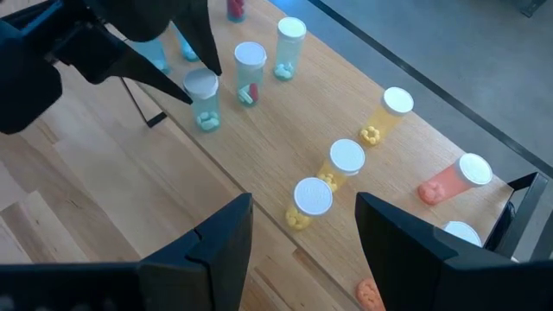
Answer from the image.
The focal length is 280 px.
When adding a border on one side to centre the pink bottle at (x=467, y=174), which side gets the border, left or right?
right
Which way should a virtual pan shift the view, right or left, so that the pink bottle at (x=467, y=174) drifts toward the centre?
right
